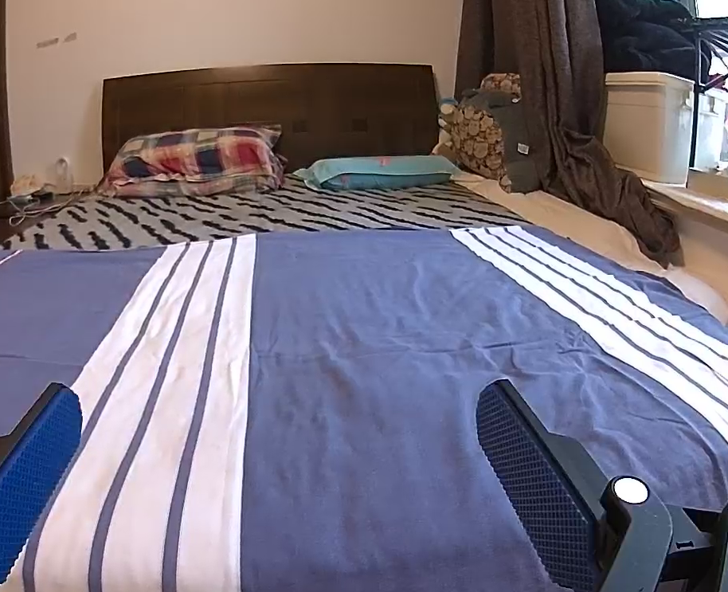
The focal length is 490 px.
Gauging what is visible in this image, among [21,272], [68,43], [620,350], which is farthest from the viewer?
[68,43]

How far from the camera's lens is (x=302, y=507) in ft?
1.09

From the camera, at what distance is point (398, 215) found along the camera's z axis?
1.35 meters

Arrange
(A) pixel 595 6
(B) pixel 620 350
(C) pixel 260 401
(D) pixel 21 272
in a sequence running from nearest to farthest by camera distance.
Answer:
(C) pixel 260 401 → (B) pixel 620 350 → (D) pixel 21 272 → (A) pixel 595 6

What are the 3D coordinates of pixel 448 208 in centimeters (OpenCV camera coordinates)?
(25.6, -25.5, 143.2)

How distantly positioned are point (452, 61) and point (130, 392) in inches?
82.39

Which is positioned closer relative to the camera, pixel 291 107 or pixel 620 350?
pixel 620 350

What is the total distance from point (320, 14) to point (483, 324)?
180.6cm

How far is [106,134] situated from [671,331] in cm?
212.6

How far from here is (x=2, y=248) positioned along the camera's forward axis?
975 millimetres

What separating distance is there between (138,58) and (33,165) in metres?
0.74

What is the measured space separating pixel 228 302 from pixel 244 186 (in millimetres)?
1035

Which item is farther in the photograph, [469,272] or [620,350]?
[469,272]

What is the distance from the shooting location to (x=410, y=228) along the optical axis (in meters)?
1.23

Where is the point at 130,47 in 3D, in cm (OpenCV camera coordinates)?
(-101.3, -111.2, 180.3)

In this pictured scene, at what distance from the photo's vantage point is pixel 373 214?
134.4 cm

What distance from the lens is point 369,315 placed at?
0.68 m

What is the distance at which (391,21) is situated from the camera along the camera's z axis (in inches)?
77.38

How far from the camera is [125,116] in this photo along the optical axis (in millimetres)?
1839

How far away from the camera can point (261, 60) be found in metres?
1.93

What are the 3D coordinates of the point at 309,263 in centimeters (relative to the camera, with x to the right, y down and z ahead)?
(-10.0, -6.0, 90.0)

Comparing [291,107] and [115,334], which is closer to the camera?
[115,334]

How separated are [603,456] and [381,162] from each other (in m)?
1.53
